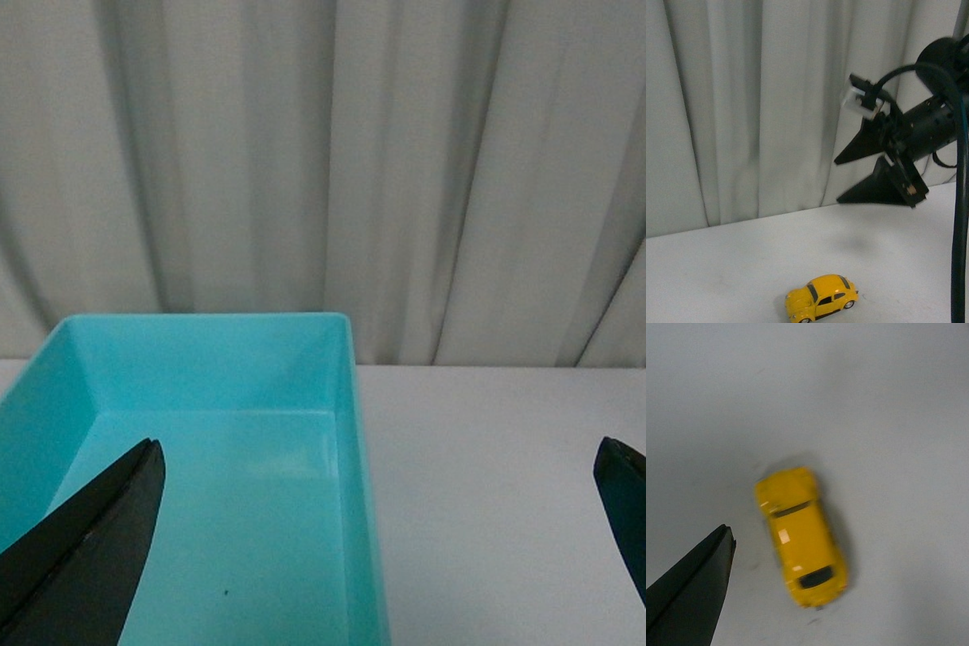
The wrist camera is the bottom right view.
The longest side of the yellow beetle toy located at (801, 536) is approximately 107mm.
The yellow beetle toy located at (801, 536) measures 43mm across.
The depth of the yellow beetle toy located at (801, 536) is 244mm.
